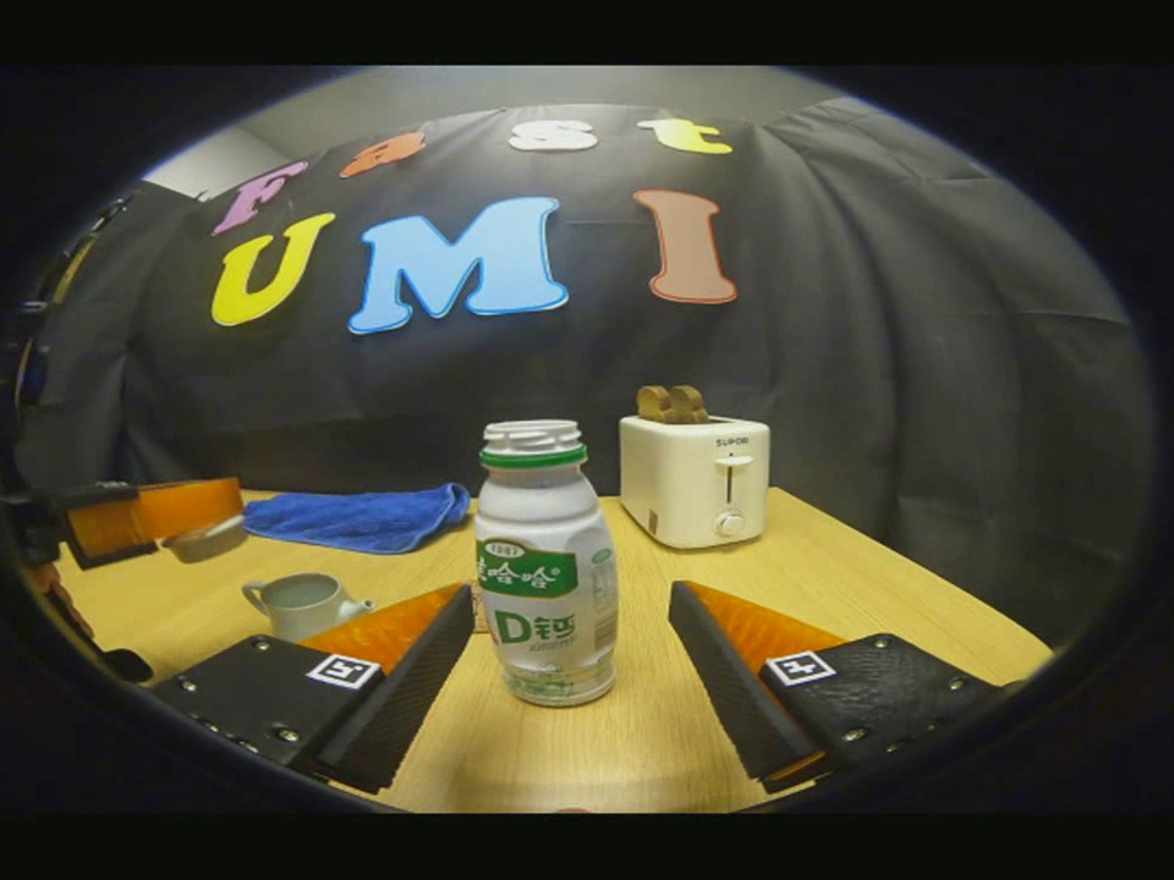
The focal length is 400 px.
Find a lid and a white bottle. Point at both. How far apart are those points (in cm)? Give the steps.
Lid: at (526, 444), depth: about 13.8 cm
White bottle: at (542, 535), depth: about 14.3 cm
Gap in the image plane: about 3.7 cm
Depth gap = 14.3 - 13.8 = 0.5 cm
Total distance = sqrt(gap in the image plane^2 + depth gap^2) = sqrt(3.7^2 + 0.5^2) = 3.7 cm
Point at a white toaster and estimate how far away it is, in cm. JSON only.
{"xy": [695, 466], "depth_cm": 36.3}
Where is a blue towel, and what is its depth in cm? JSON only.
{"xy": [374, 521], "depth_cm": 47.7}
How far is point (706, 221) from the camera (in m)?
0.48
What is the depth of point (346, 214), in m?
0.53
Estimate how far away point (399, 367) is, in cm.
60.6
